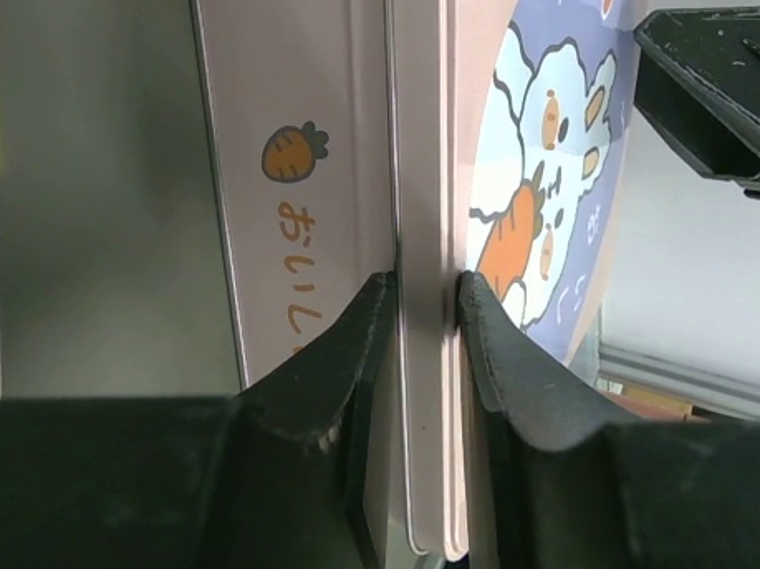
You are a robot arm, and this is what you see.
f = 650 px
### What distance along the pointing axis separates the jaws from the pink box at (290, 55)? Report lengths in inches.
1.0 inches or so.

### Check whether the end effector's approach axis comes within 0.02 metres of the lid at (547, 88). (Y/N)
N

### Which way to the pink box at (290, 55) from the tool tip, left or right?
It's left for the pink box at (290, 55).

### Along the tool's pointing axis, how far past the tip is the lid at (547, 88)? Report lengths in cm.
Approximately 5.1 centimetres.

